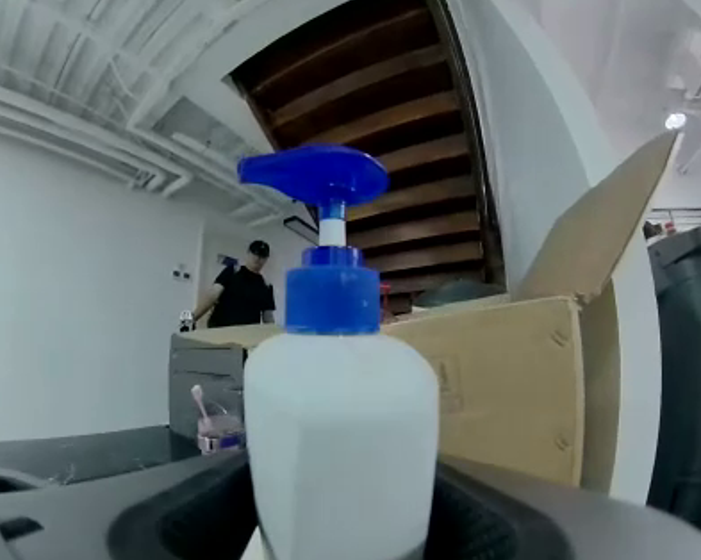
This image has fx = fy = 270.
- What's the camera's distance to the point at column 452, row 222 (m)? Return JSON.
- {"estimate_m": 2.09}
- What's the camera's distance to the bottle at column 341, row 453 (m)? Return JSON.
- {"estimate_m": 0.05}
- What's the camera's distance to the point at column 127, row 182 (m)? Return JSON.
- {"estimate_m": 1.98}
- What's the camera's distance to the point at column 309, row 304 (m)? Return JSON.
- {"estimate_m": 0.08}
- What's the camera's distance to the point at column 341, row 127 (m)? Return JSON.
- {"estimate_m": 1.78}
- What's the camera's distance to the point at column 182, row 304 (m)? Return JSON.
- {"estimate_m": 2.31}
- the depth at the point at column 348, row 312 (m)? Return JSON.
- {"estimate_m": 0.07}
